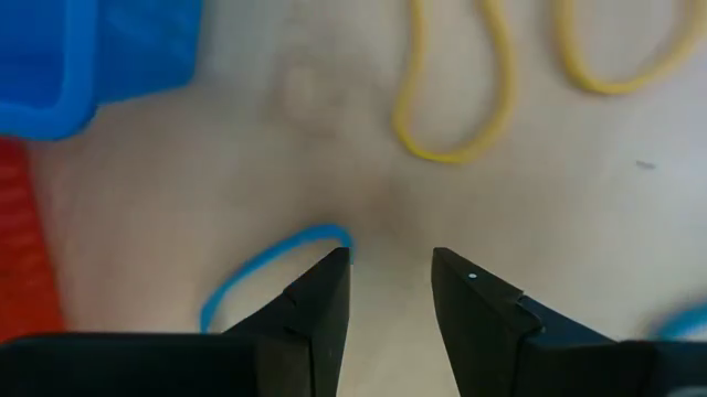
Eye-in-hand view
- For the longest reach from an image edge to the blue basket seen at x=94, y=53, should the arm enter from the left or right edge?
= right
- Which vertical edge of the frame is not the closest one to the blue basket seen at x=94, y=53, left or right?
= right
